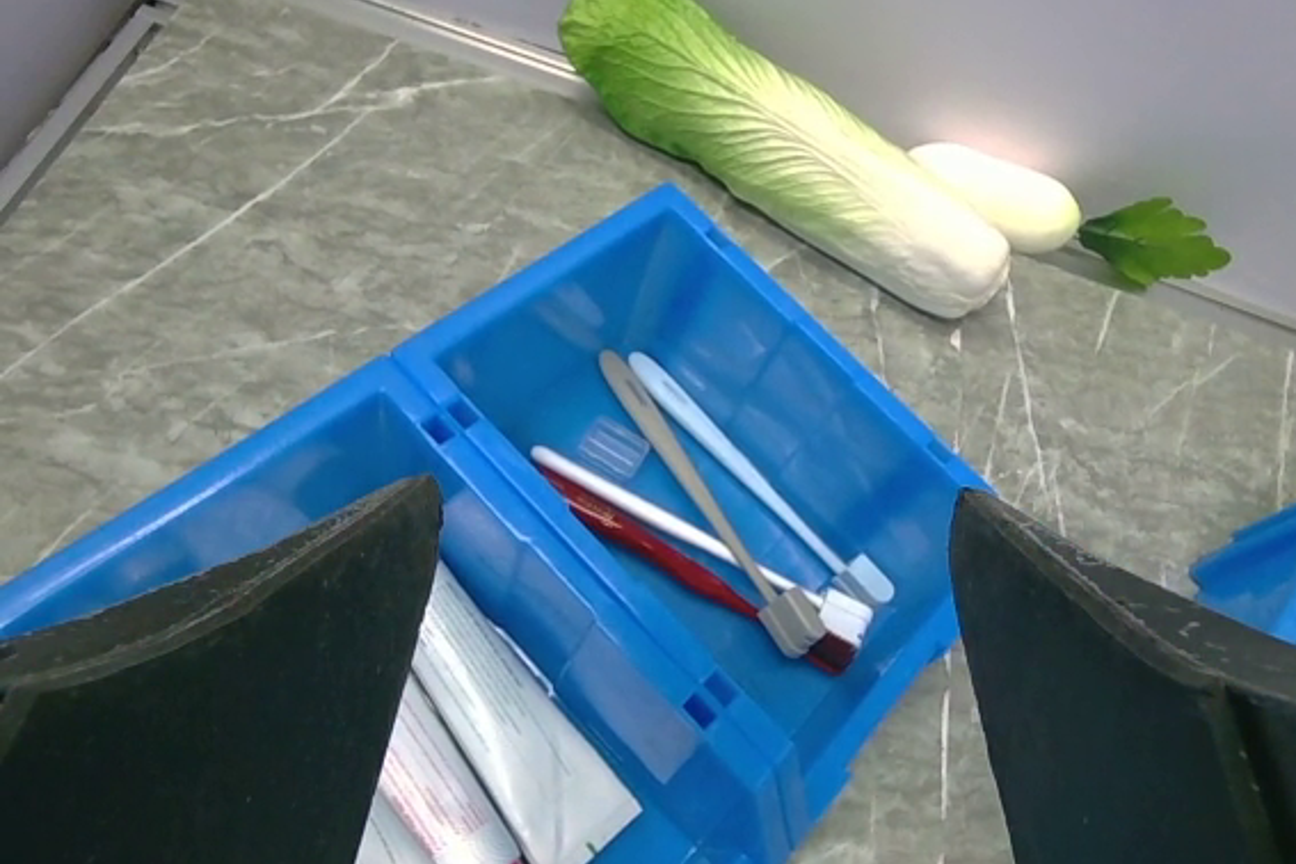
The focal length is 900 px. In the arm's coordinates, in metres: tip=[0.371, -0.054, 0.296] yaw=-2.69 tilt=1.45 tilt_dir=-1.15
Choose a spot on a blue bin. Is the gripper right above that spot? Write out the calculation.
Blue bin: at (657, 284)
Spot straight below the gripper: (514, 767)
Gap right in the image ≈ 0.031 m
Gap up in the image ≈ 0.216 m
Image right, in the arm's axes = (cos(yaw), sin(yaw)) = (cos(-2.69), sin(-2.69)) = (-0.900, -0.436)
Image up, in the arm's axes = (-sin(yaw), cos(yaw)) = (0.436, -0.900)
Move = gap right * image right + gap up * image up = 0.031 * (-0.900, -0.436) + 0.216 * (0.436, -0.900) = (0.066, -0.208) m
New position = tip + move = (0.371, -0.054) + (0.066, -0.208) = (0.437, -0.262) m
Length of the move = sqrt(0.066^2 + (-0.208)^2) = 0.218 m
Lined up (within 0.02 m)? 0.218 >= 0.02, so no
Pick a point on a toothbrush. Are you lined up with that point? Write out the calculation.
Toothbrush: at (860, 577)
Spot straight below the gripper: (514, 767)
Gap right in the image ≈ 0.153 m
Gap up in the image ≈ 0.098 m
Image right, in the arm's axes = (cos(yaw), sin(yaw)) = (cos(-2.69), sin(-2.69)) = (-0.900, -0.436)
Image up, in the arm's axes = (-sin(yaw), cos(yaw)) = (0.436, -0.900)
Move = gap right * image right + gap up * image up = 0.153 * (-0.900, -0.436) + 0.098 * (0.436, -0.900) = (-0.095, -0.155) m
New position = tip + move = (0.371, -0.054) + (-0.095, -0.155) = (0.276, -0.209) m
Length of the move = sqrt((-0.095)^2 + (-0.155)^2) = 0.182 m
Lined up (within 0.02 m)? 0.182 >= 0.02, so no
